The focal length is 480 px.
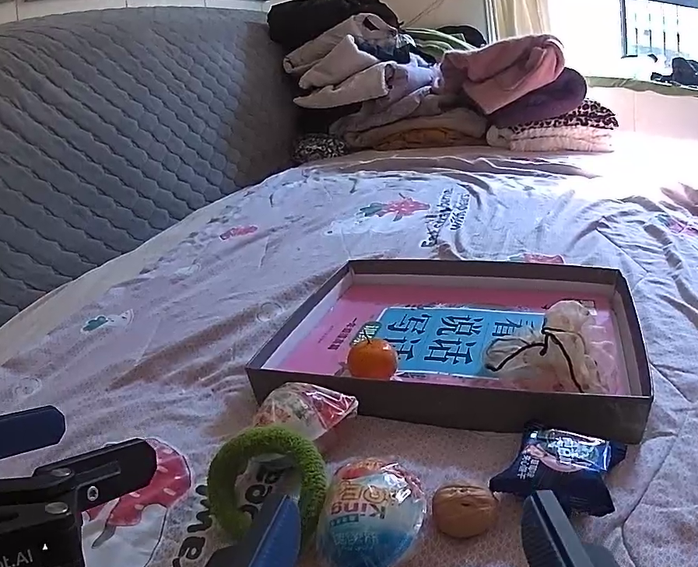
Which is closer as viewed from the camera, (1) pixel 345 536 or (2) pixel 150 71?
(1) pixel 345 536

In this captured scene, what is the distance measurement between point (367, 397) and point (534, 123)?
45.83 inches

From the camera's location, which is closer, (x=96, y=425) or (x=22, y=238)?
(x=96, y=425)

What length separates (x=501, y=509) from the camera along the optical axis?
234 millimetres

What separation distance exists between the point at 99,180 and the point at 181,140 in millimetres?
279

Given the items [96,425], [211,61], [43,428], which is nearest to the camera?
[43,428]

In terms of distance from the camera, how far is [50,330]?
567mm

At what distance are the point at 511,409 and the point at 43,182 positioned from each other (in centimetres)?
87.4

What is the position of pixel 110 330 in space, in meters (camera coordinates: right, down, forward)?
(-0.298, 0.045, 0.543)

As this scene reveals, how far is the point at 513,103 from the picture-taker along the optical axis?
1.218 m

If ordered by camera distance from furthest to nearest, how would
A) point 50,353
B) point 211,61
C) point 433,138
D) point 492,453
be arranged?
point 433,138 > point 211,61 > point 50,353 > point 492,453

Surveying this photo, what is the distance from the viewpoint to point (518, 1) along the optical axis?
220.8 cm

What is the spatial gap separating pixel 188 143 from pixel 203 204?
0.162 meters

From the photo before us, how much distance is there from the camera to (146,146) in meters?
0.994

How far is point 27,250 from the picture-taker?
716 millimetres

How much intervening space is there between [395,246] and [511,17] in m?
2.347

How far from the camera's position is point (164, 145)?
41.18 inches

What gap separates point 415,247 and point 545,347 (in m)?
0.341

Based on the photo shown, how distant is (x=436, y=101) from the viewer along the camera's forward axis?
54.82 inches

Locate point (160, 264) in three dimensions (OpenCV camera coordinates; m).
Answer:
(-0.311, -0.042, 0.751)

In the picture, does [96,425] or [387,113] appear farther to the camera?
[387,113]

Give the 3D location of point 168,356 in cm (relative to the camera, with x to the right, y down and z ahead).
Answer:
(-18.6, 6.7, 46.1)

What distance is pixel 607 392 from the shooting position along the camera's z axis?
281mm
